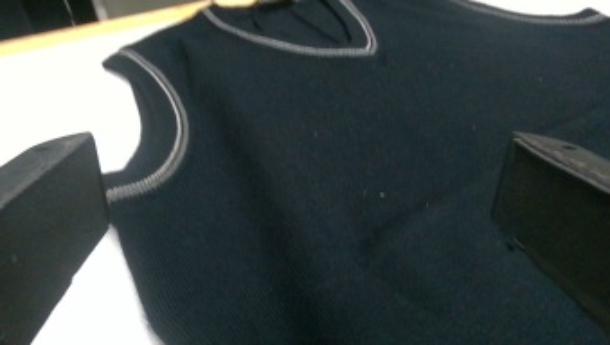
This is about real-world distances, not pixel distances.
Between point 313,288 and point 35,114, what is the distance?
0.231 meters

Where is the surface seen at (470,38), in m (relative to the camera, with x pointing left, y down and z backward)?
(-0.147, -0.120, -0.357)

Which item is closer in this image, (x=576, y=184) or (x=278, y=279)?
(x=576, y=184)

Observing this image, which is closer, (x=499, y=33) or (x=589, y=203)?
(x=589, y=203)

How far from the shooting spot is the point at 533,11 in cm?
43.6

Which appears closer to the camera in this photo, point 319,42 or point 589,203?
point 589,203

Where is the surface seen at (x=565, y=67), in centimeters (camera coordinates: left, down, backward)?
(-20.6, -8.4, -32.1)

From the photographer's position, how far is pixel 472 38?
357 millimetres

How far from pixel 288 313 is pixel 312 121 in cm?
13.1

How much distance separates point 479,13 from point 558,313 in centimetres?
34.8

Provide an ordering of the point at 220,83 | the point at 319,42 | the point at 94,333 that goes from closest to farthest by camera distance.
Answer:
the point at 94,333 → the point at 220,83 → the point at 319,42

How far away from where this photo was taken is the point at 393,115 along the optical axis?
0.260 metres

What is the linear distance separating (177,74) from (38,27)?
1452 millimetres

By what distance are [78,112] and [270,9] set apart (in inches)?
9.19

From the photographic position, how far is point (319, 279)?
0.528ft

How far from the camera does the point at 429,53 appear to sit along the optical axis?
1.086ft

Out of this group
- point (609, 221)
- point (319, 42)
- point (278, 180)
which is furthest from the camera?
point (319, 42)

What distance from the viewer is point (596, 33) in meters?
0.373

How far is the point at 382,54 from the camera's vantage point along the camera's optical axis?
0.327 m

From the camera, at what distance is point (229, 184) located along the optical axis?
0.201 m

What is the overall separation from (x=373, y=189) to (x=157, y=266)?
112 mm

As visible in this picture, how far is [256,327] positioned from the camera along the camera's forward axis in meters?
0.150

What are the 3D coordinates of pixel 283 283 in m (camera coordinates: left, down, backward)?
(0.009, 0.046, -0.161)
